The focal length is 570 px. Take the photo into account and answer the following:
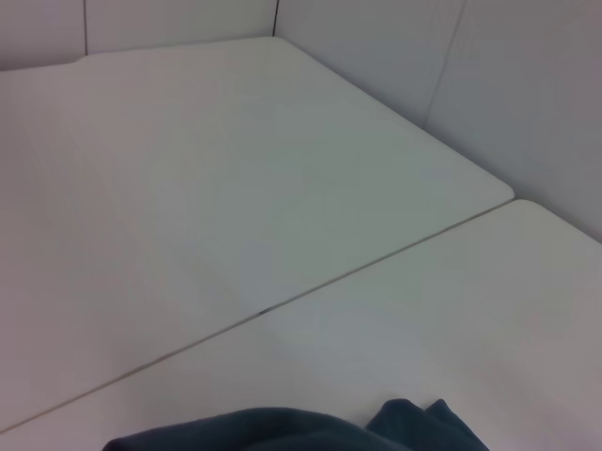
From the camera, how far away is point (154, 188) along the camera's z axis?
687mm

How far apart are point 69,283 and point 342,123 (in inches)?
20.18

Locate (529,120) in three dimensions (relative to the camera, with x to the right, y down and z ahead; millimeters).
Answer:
(326, -151, 805)

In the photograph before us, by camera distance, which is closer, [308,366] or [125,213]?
[308,366]

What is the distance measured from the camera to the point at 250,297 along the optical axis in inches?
22.57

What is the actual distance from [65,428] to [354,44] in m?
0.80

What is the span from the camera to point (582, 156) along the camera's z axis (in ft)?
2.50

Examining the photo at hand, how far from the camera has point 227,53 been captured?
103.8 centimetres

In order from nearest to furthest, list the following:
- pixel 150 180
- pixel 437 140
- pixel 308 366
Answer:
pixel 308 366 < pixel 150 180 < pixel 437 140

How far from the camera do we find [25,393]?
450mm

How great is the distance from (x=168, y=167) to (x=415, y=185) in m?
0.34

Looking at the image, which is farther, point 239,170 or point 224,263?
point 239,170

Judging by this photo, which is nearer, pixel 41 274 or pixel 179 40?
pixel 41 274

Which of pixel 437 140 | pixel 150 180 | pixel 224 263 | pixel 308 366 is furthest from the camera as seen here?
pixel 437 140

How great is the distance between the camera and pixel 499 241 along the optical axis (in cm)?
72.8

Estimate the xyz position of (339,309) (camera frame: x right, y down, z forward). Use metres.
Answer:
(0.045, 0.083, 0.583)

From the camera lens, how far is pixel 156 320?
1.736ft

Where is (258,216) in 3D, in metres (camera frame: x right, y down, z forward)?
(-0.044, -0.015, 0.680)

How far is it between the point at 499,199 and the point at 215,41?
0.59 metres

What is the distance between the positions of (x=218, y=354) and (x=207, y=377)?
0.084 ft

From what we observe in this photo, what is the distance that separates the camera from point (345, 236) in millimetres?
679

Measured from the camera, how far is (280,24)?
3.727 feet

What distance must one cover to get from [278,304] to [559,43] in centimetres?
50.2
